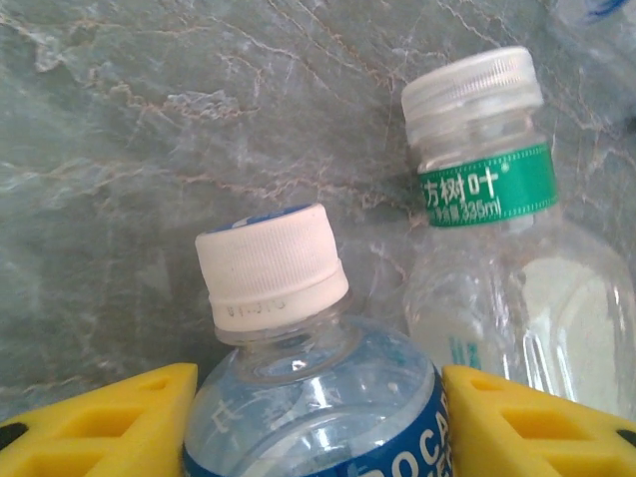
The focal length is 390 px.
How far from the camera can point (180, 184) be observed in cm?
11.2

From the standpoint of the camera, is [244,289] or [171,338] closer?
[244,289]

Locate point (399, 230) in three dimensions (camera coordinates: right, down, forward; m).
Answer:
(0.031, -0.003, 0.150)

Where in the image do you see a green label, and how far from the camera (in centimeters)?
[489,187], 11.2 centimeters

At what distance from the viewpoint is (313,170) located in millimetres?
132

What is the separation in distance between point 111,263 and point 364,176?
3.41 inches

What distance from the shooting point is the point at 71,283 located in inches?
3.91

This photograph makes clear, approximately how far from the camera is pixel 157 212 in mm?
109

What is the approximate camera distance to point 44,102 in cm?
9.6

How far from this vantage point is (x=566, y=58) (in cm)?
19.9

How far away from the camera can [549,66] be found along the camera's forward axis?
0.192m

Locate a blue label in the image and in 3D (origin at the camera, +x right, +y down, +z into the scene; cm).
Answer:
(405, 458), at (1.5, 3.8, 6.7)

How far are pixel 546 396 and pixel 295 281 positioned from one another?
0.172ft

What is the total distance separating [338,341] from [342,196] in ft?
0.220

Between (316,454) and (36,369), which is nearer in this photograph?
(316,454)

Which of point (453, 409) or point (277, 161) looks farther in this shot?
point (277, 161)

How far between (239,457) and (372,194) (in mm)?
100

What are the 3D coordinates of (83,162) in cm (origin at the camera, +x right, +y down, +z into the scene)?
(-6.1, -2.0, 10.0)

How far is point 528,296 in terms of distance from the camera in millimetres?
116
